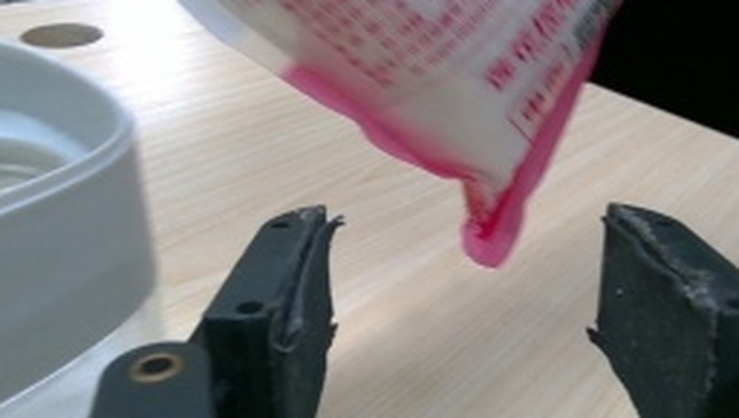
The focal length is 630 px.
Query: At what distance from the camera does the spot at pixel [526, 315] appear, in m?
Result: 0.232
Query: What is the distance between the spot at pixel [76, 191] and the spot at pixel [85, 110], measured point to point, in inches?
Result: 1.4
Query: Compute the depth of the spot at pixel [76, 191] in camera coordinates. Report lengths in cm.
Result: 10.5
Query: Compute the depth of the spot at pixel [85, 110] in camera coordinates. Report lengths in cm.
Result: 13.4
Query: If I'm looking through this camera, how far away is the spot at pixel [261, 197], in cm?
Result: 28.6
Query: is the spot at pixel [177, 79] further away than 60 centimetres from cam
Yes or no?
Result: No
